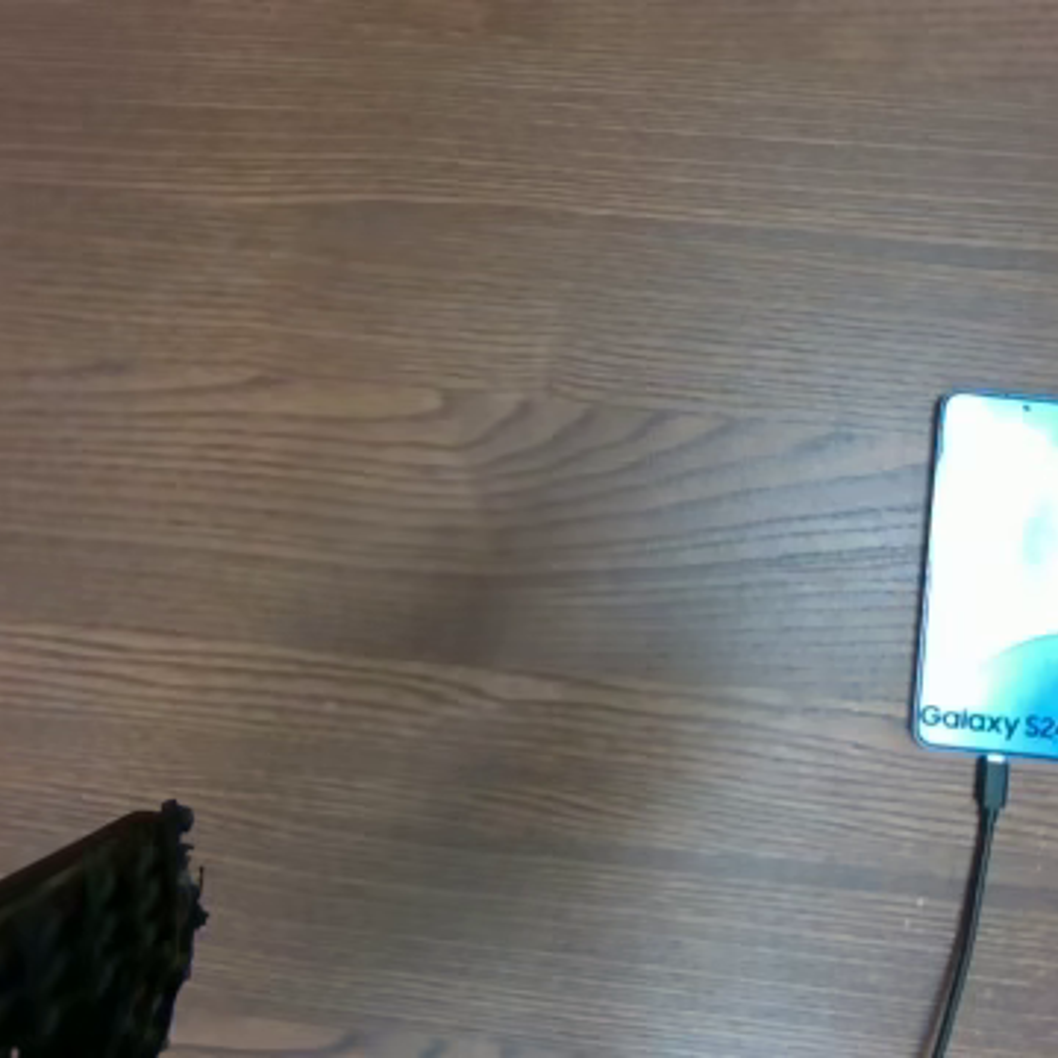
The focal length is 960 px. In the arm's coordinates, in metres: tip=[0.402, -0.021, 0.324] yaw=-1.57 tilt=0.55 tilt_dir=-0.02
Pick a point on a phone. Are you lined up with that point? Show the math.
Phone: at (1021, 445)
Going straight down, the gripper lands at: (635, 678)
Gap right in the picture ≈ 0.169 m
Gap up in the picture ≈ 0.104 m
Picture right, in the arm's axes = (cos(yaw), sin(yaw)) = (cos(-1.57), sin(-1.57)) = (0.001, -1.000)
Picture up, in the arm's axes = (-sin(yaw), cos(yaw)) = (1.000, 0.001)
Move = gap right * picture right + gap up * picture up = 0.169 * (0.001, -1.000) + 0.104 * (1.000, 0.001) = (0.104, -0.169) m
New position = tip + move = (0.402, -0.021) + (0.104, -0.169) = (0.506, -0.190) m
Distance to move = sqrt(0.104^2 + (-0.169)^2) = 0.198 m
Lined up (within 0.02 m)? 0.198 >= 0.02, so no
